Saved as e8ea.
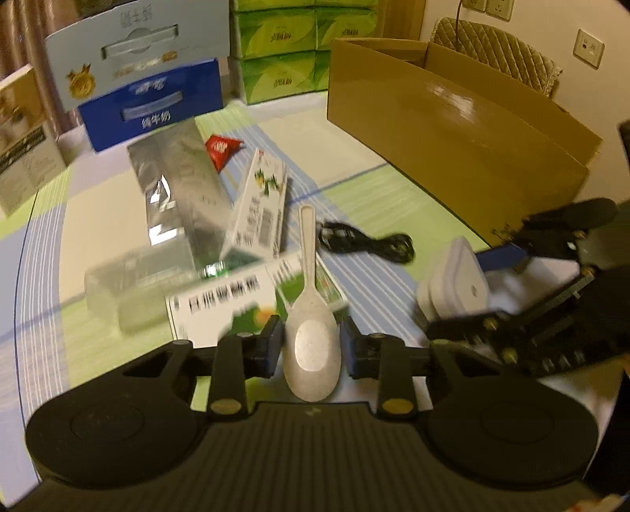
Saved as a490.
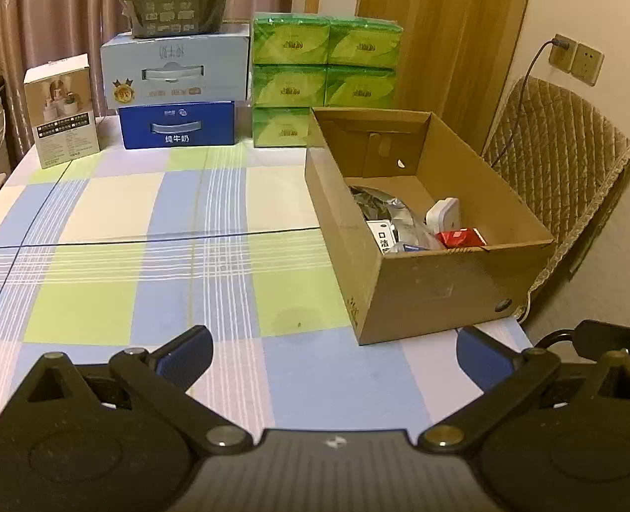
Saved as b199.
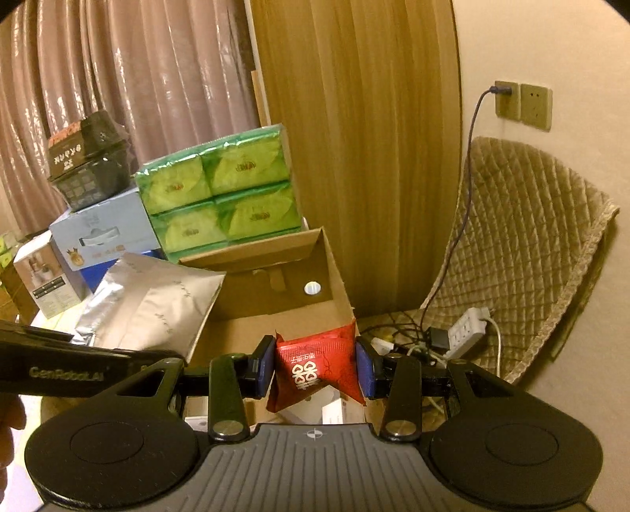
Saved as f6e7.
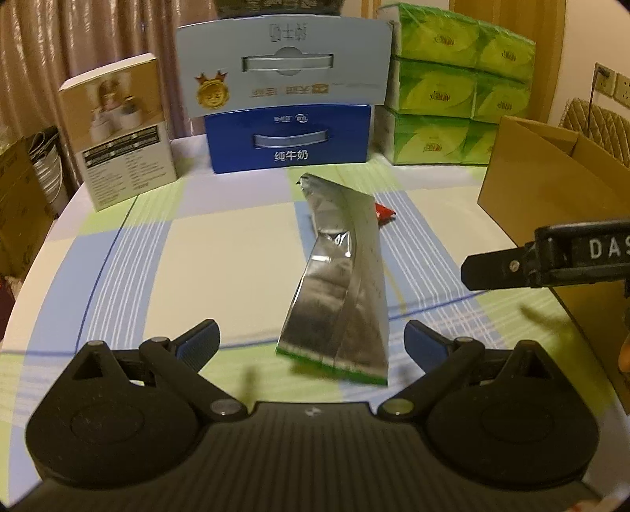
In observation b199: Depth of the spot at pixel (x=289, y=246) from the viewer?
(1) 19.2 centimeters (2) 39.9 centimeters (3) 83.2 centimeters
2
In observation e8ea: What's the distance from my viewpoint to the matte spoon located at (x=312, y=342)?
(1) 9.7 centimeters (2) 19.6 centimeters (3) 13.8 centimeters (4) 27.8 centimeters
3
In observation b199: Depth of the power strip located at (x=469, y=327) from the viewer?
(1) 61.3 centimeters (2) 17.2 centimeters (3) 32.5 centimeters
1
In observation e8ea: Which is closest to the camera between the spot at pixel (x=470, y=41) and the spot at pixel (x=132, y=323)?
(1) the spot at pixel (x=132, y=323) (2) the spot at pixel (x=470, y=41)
1
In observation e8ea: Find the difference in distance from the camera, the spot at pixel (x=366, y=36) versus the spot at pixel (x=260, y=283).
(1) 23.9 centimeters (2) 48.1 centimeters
1
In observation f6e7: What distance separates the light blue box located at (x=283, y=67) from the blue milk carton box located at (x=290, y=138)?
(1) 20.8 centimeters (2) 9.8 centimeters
2
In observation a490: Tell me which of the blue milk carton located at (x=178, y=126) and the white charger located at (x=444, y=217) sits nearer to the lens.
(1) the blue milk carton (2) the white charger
2
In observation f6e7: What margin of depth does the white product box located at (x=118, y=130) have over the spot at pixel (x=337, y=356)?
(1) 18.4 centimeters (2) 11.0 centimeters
2
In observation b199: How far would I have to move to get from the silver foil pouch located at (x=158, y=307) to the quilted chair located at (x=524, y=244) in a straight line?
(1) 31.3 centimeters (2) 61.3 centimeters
2
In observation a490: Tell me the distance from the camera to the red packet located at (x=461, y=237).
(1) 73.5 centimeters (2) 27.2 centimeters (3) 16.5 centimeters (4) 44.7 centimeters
4
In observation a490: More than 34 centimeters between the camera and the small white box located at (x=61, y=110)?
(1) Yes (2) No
1
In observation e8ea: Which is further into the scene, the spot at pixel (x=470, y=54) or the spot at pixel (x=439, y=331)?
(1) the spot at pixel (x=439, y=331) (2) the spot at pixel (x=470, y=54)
2
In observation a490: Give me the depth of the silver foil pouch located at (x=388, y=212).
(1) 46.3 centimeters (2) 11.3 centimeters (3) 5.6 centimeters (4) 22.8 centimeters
1
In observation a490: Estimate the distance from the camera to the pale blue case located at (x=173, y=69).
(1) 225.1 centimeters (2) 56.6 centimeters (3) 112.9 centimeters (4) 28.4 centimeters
2
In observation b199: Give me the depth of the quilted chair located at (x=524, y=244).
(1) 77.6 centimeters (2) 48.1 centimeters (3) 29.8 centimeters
2
